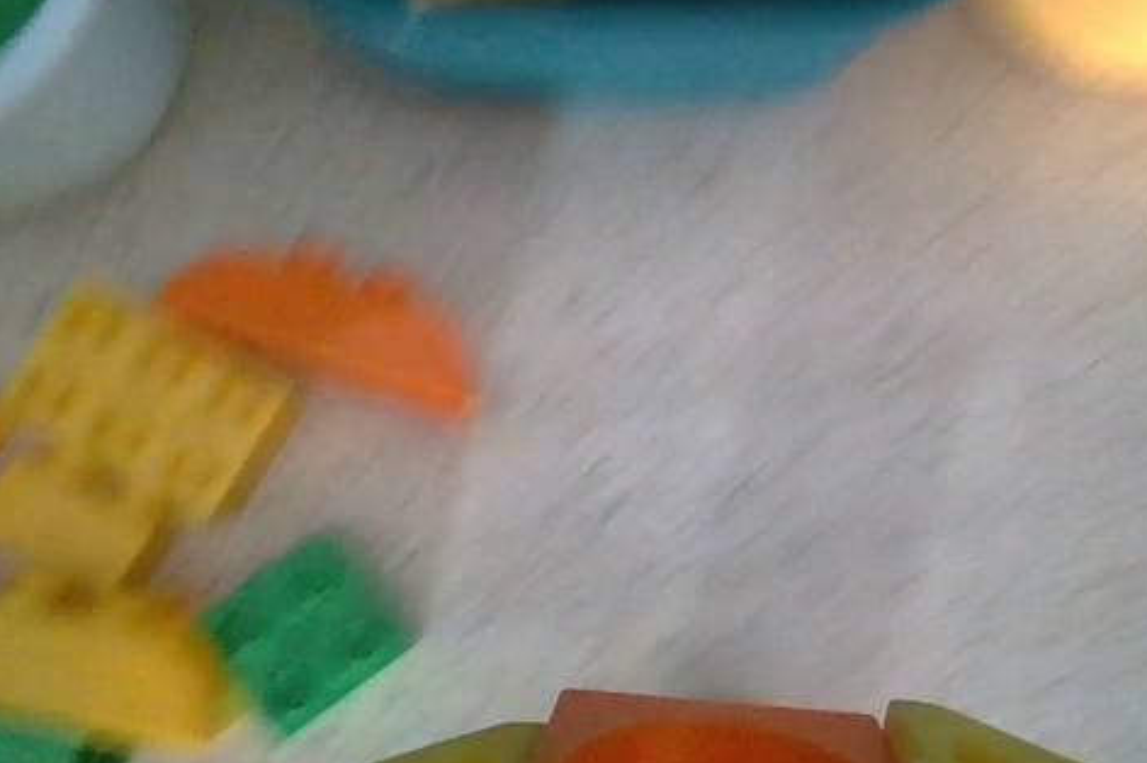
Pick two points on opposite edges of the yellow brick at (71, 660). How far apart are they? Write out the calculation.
Physical span ≈ 2.7 cm
Opposite edges: (62, 721), (82, 587)
Apparent span = √((82 − 62)² + (721 − 587)²) = 135 px
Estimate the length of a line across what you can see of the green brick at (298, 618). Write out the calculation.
Physical span ≈ 3.0 cm
Opposite edges: (264, 570), (350, 690)
Apparent span = √((350 − 264)² + (690 − 570)²) = 148 px
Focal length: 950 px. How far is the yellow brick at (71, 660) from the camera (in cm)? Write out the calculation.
Depth = focal length × physical span / apparent span = 950 × 2.7 / 135 = 19.0 cm
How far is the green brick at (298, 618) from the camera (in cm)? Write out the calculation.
Depth = focal length × physical span / apparent span = 950 × 3.0 / 148 = 19.3 cm
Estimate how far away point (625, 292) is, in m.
0.227
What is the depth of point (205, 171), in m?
0.214
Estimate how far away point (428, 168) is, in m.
0.222
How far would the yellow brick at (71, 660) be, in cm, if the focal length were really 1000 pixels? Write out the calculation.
Depth = focal length × physical span / apparent span = 1000 × 2.7 / 135 = 20.0 cm
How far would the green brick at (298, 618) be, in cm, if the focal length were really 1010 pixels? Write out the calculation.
Depth = focal length × physical span / apparent span = 1010 × 3.0 / 148 = 20.5 cm
